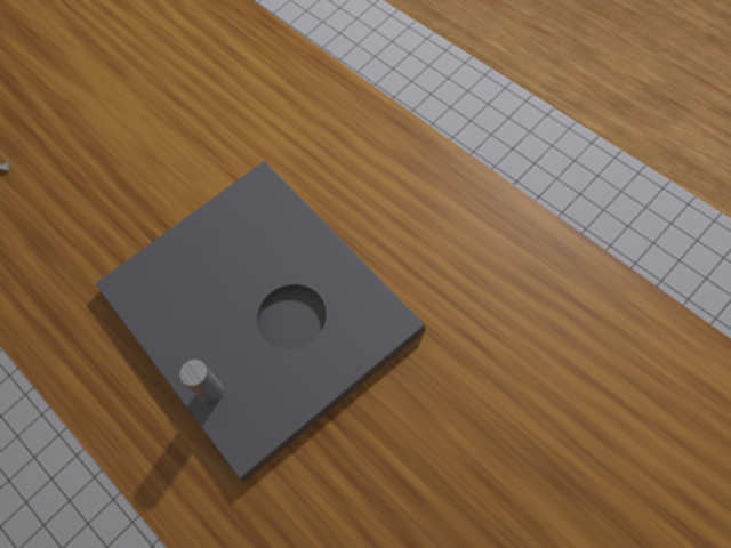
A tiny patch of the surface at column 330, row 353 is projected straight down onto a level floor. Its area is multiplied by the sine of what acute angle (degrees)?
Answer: 90 degrees
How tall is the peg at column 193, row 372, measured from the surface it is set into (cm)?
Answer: 3.1 centimeters
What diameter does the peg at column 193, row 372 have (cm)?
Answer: 1.3 centimeters
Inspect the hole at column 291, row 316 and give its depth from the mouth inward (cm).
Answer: 0.7 centimeters
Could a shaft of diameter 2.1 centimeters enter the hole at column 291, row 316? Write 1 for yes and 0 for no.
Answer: 1
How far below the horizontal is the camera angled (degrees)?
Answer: 63 degrees
